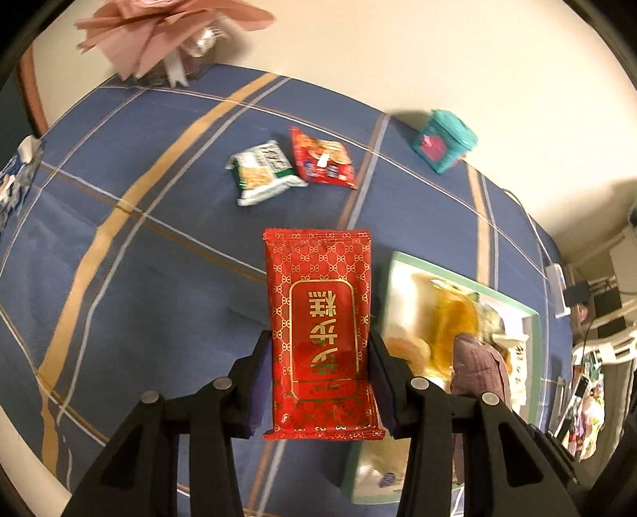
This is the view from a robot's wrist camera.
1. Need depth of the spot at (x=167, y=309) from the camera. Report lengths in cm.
Around 17.7 cm
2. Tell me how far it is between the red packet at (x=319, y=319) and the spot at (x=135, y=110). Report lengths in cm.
Around 43.0 cm
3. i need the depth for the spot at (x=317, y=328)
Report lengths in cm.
Around 11.3 cm
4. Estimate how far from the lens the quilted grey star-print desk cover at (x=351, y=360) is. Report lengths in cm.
Not found
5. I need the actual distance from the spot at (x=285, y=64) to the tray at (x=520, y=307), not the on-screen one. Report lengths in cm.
Around 57.2 cm
